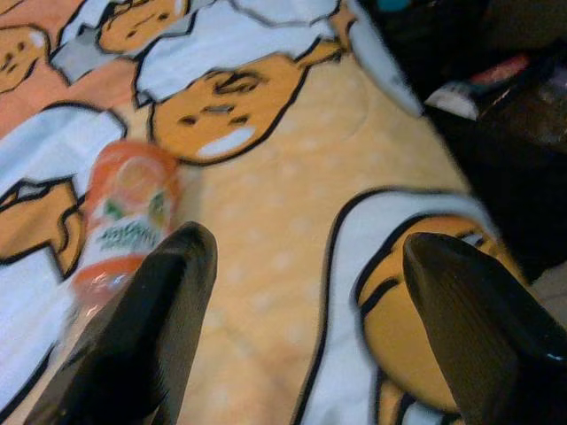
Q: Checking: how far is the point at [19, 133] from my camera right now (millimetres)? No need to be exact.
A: 291 millimetres.
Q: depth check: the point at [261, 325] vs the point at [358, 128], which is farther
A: The point at [358, 128].
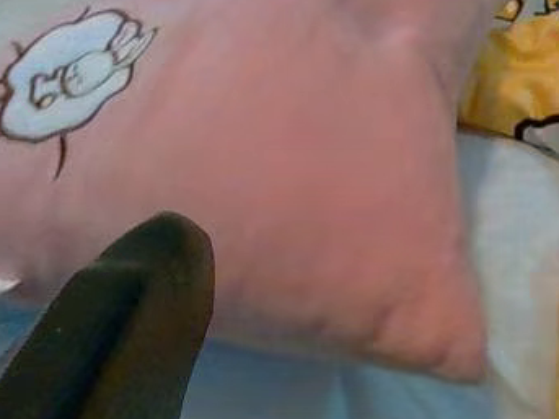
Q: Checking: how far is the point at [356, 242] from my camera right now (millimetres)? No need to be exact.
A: 230 millimetres.
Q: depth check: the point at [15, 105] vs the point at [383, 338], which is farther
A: The point at [15, 105].
